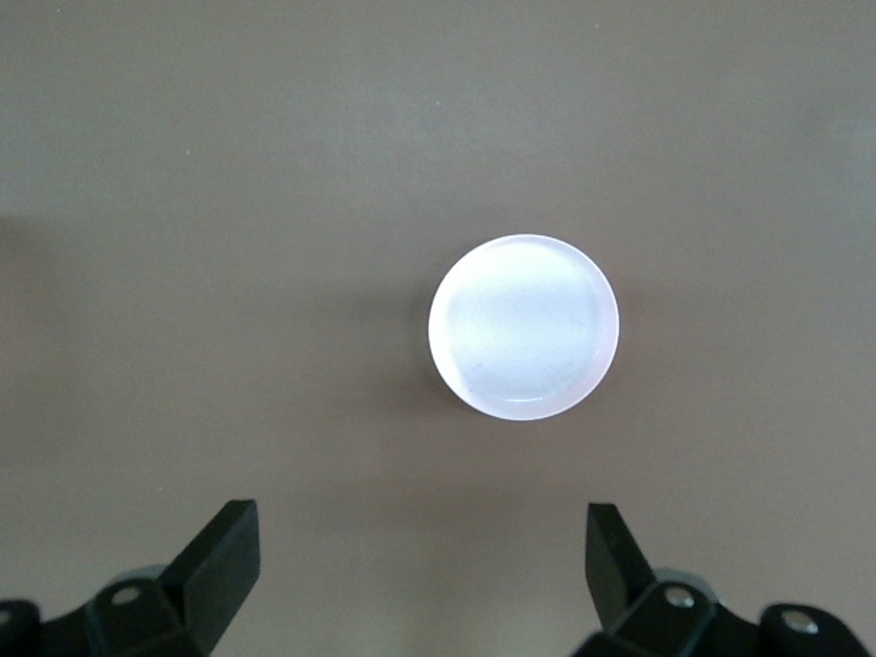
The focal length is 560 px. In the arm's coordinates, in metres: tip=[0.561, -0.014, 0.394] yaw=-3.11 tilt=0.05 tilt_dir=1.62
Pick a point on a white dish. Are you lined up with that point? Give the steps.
White dish: at (523, 325)
Where the gripper would land: (450, 308)
Gap right in the picture ≈ 0.072 m
Gap up in the picture ≈ -0.018 m
Picture right, in the arm's axes = (cos(yaw), sin(yaw)) = (cos(-3.11), sin(-3.11)) = (-1.000, -0.032)
Picture up, in the arm's axes = (-sin(yaw), cos(yaw)) = (0.032, -1.000)
Move = gap right × picture right + gap up × picture up = 0.072 × (-1.000, -0.032) + (-0.018) × (0.032, -1.000) = (-0.073, 0.016) m
Goal = tip + move = (0.561, -0.014) + (-0.073, 0.016) = (0.488, 0.002) m
Distance to move = √((-0.073)² + 0.016²) = 0.075 m
Lined up (within 0.02 m)? 0.075 ≥ 0.02, so no
